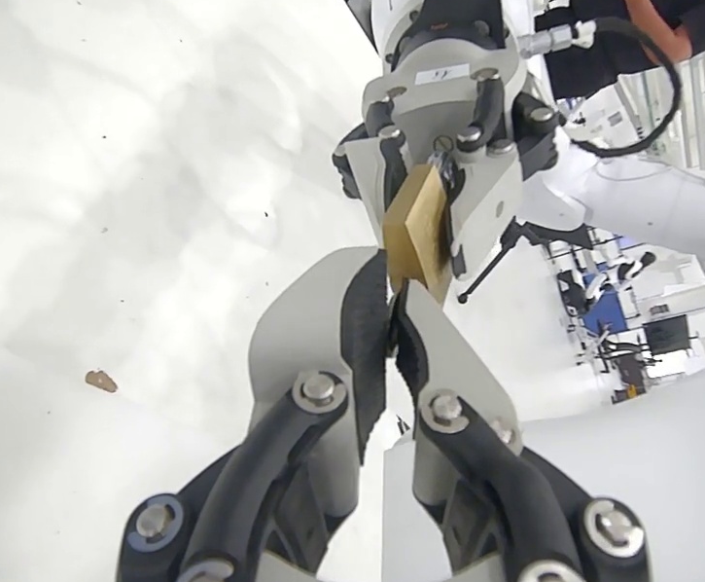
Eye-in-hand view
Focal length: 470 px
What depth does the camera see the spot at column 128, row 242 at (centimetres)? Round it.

24

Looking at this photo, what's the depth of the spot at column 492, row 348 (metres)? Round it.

2.86

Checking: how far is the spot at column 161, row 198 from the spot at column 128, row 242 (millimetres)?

38

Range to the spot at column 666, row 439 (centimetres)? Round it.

35

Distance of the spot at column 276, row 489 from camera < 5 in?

Yes

